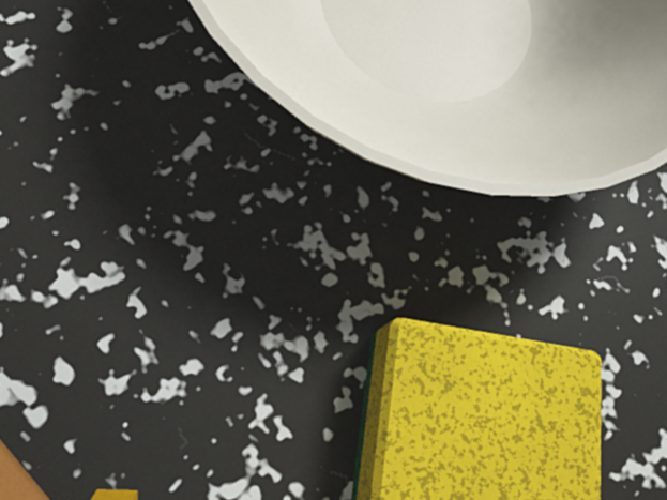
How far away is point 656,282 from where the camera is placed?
0.21m

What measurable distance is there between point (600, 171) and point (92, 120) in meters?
0.15

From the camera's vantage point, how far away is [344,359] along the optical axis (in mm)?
182

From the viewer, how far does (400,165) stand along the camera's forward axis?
5.68 inches

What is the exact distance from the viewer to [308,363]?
17.9cm

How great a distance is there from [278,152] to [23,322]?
0.292 ft

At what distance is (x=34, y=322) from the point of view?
17.0cm

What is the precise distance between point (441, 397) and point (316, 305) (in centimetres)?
4.8

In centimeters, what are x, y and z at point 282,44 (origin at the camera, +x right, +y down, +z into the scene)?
(-1.6, -6.4, 19.1)

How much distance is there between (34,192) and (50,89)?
0.110 ft

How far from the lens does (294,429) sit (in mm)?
174

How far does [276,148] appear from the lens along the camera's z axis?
0.20 m

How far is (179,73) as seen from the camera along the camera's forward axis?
197mm

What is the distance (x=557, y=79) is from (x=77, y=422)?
0.618ft

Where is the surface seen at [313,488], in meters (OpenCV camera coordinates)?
(-0.006, 0.067, 0.170)

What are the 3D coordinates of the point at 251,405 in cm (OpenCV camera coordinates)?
(-2.3, 4.4, 17.4)

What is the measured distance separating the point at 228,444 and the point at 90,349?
47mm

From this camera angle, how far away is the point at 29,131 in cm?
18.4
